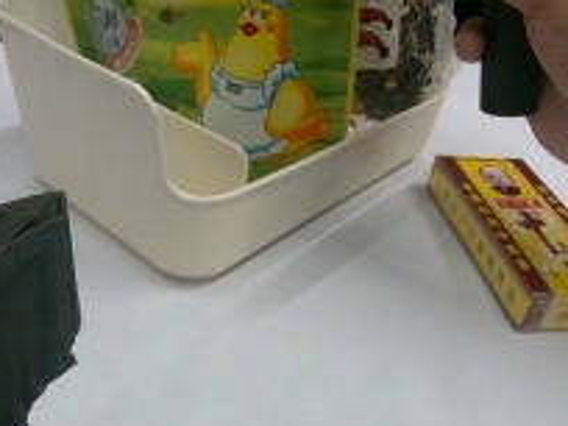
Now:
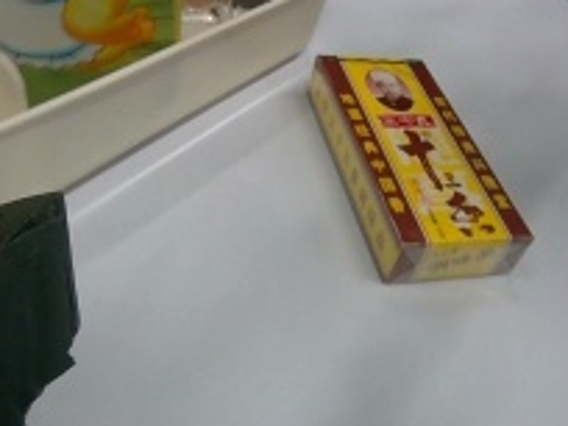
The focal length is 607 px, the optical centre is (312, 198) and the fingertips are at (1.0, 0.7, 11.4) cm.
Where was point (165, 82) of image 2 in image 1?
[331, 170]
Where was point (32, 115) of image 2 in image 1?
[252, 187]
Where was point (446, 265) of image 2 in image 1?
out of view
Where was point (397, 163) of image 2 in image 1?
[517, 234]
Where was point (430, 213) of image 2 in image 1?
[551, 270]
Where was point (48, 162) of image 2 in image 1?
[253, 227]
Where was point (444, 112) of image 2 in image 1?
[548, 197]
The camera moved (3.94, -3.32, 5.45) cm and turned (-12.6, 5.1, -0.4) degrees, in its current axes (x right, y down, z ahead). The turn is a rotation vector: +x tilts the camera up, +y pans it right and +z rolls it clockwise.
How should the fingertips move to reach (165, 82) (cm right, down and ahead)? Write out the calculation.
Match in image 1: (331, 170)
Lens distortion: small
With the camera's turn undone = (331, 170) rotated by (12.6, -5.1, 0.4) degrees = (277, 32)
Shift in x = 277 - 165 = 112 px
Pixels from centre = 277 - 312 = -35 px
Depth = (focal length * move right - pixels from centre * move ahead) / shift = (607 * 3.94 - (-35) * 5.45) / 112 = (2391.58 - (-190.75)) / 112 = 2582.33 / 112 = 23.1 cm
Right of the camera = (x - centre x) * depth / focal length = (165 - 312) * 23.1 / 607 = -5.6 cm
Down from the camera = (y - centre y) * depth / focal length = (82 - 198) * 23.1 / 607 = -4.4 cm
Offset = (right, down, depth) - fingertips = (-5.6, -4.4, 23.1) - (1.0, 0.7, 11.4) = (-6.6, -5.1, 11.7) cm
If I closed now, would that point be between the fingertips? no
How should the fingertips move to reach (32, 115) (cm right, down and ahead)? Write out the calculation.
Match in image 1: (252, 187)
Lens distortion: small
With the camera's turn undone = (252, 187) rotated by (12.6, -5.1, 0.4) degrees = (195, 49)
Shift in x = 195 - 32 = 163 px
Pixels from centre = 195 - 312 = -117 px
Depth = (focal length * move right - pixels from centre * move ahead) / shift = (607 * 3.94 - (-117) * 5.45) / 163 = (2391.58 - (-637.65)) / 163 = 3029.23 / 163 = 18.6 cm
Right of the camera = (x - centre x) * depth / focal length = (32 - 312) * 18.6 / 607 = -8.6 cm
Down from the camera = (y - centre y) * depth / focal length = (115 - 198) * 18.6 / 607 = -2.5 cm
Offset = (right, down, depth) - fingertips = (-8.6, -2.5, 18.6) - (1.0, 0.7, 11.4) = (-9.6, -3.2, 7.2) cm
If I closed now, would that point be between the fingertips? no
